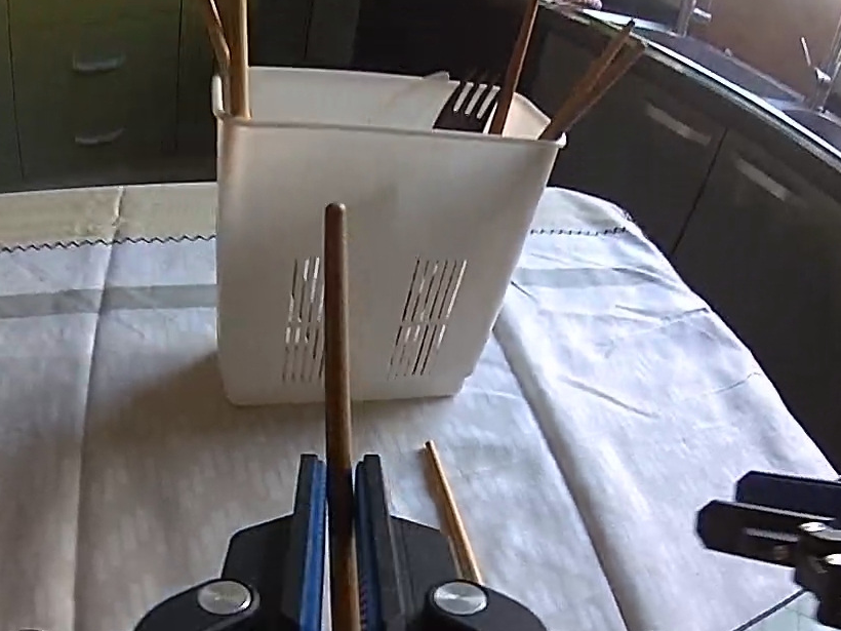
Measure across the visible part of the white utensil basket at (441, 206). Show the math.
True span: about 16.3 cm
Edge pixels: (386, 75), (391, 398)
Span in the image = sqrt((391 - 386)^2 + (398 - 75)^2) = 323 px
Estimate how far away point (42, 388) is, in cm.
30.9
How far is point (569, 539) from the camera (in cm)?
28.1
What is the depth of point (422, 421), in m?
0.329
